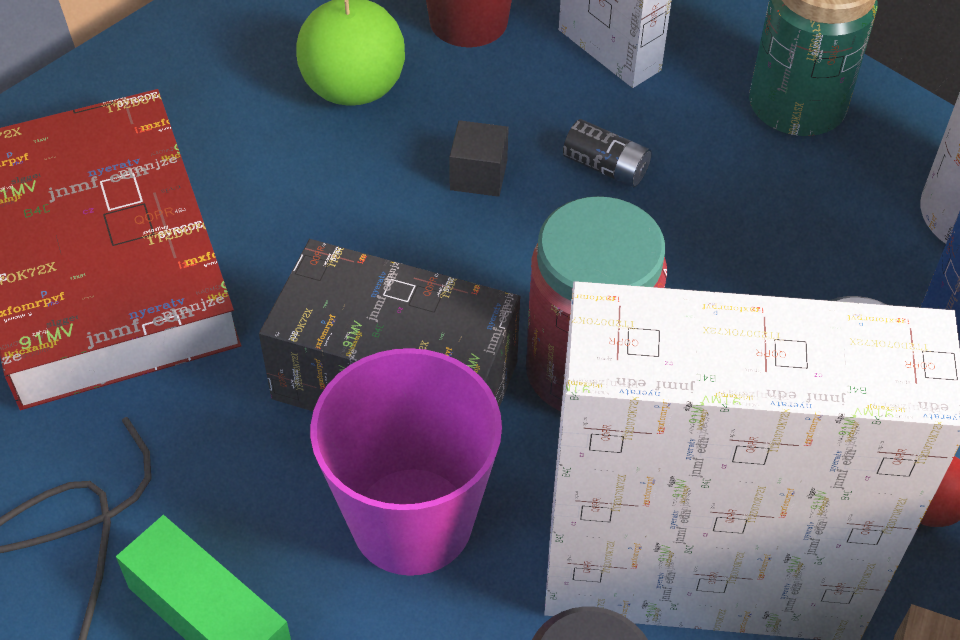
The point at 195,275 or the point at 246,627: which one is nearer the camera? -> The point at 246,627.
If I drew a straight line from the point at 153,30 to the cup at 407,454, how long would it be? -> 39.6 centimetres.
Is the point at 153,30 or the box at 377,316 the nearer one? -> The box at 377,316.
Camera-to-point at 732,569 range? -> 68.5 centimetres.
